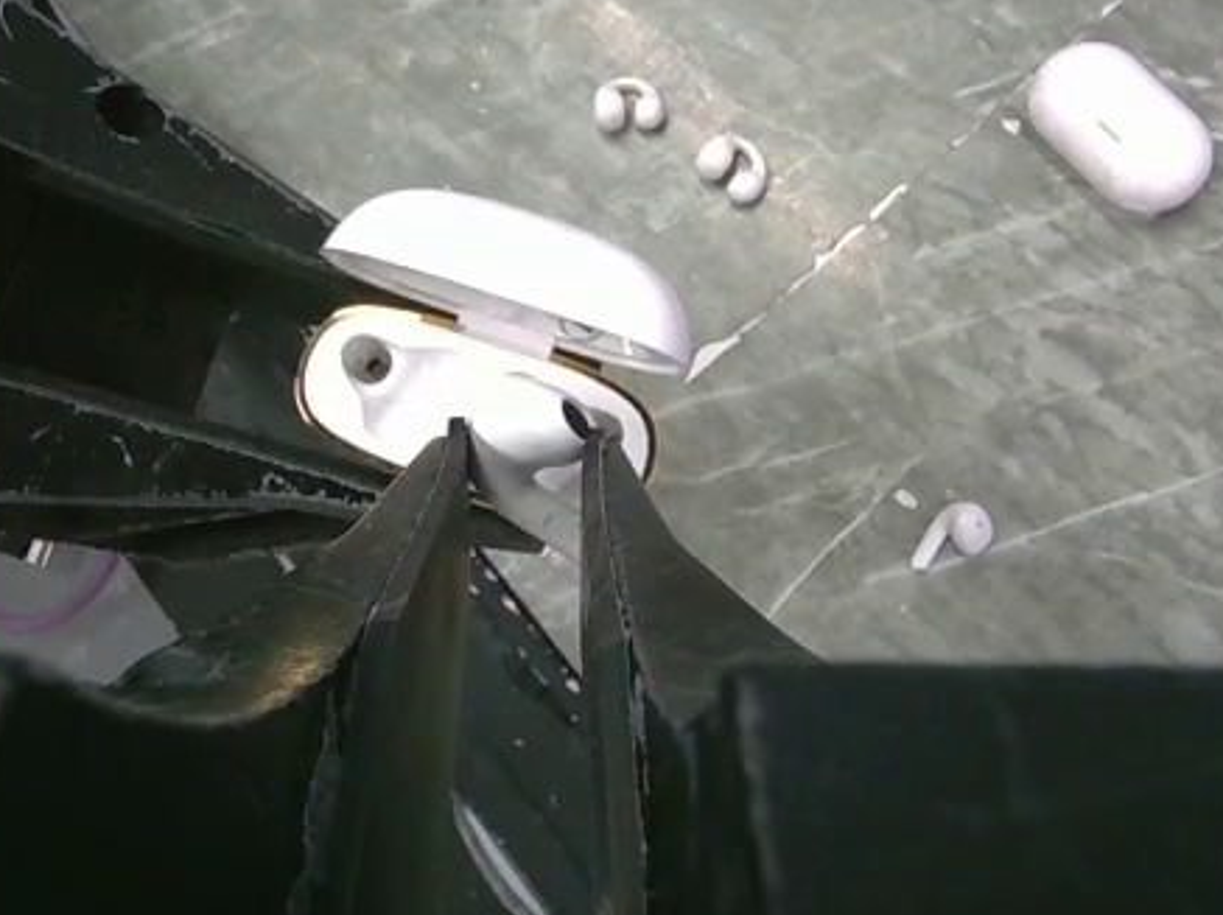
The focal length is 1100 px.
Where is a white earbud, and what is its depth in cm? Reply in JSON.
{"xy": [964, 527], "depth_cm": 37.9}
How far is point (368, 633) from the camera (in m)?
0.082
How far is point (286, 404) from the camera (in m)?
0.451
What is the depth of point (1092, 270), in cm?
39.1
